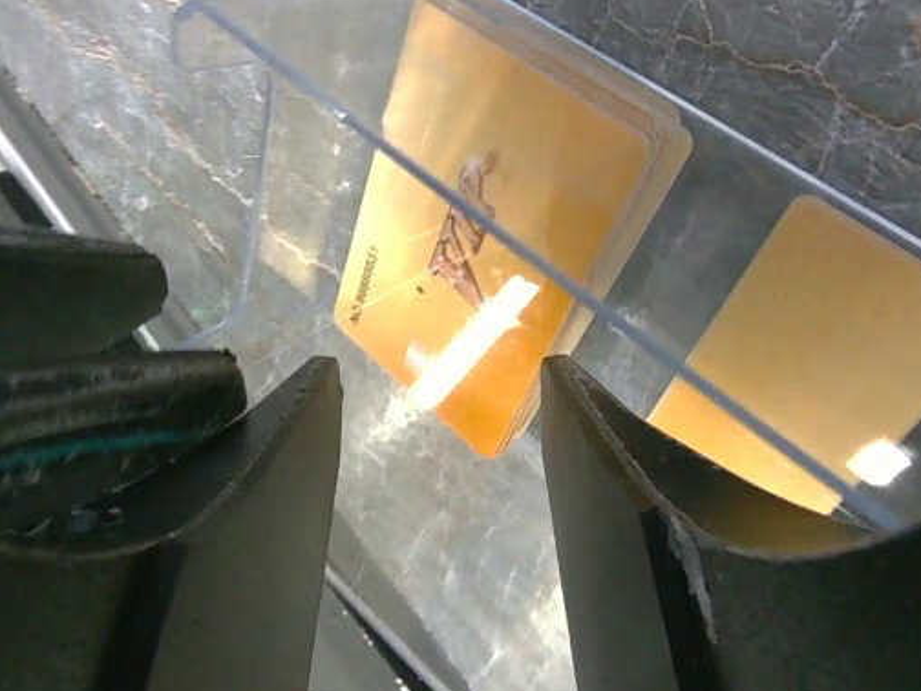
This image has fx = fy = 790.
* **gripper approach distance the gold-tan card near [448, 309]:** 0.024 meters
